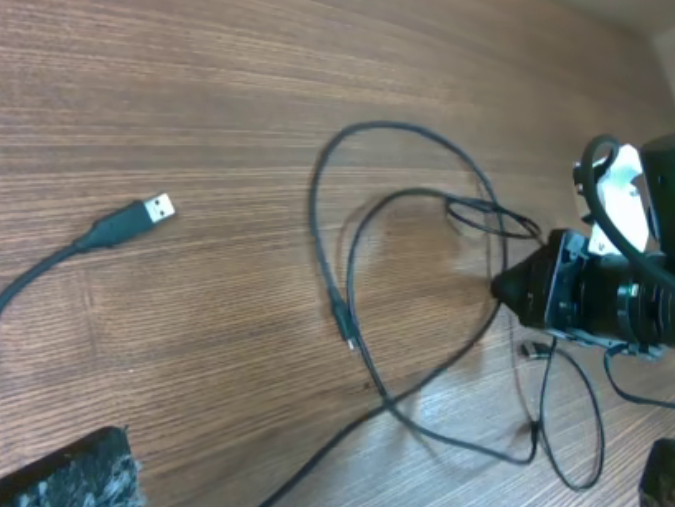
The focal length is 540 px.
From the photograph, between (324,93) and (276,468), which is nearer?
(276,468)

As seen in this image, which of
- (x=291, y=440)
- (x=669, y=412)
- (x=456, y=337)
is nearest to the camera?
(x=291, y=440)

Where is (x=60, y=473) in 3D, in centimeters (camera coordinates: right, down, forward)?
(-3.9, 3.1, 7.8)

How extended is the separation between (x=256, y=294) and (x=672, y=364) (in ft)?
1.727

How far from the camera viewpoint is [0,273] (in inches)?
9.85

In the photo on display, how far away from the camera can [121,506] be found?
0.312ft

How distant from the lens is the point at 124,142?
29.9cm

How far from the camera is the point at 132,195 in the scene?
29.2 centimetres

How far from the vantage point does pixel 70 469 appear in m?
0.081

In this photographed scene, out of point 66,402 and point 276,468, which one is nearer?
point 66,402

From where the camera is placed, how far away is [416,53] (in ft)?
1.536

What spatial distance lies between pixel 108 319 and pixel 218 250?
69mm

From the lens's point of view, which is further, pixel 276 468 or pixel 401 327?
pixel 401 327

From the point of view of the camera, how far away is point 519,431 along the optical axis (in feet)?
1.330

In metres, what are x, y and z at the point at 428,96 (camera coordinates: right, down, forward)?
(0.079, -0.135, 0.461)

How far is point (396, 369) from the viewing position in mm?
356

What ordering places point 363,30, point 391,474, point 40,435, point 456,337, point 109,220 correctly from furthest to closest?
1. point 363,30
2. point 456,337
3. point 391,474
4. point 109,220
5. point 40,435

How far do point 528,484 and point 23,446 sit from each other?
0.337 meters

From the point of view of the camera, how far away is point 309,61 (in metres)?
0.391

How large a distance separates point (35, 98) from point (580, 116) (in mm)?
563

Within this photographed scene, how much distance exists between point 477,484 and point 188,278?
0.801ft

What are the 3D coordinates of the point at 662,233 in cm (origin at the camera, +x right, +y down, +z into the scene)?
(17.2, -1.1, 26.5)

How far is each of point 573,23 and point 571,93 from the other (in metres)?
0.126
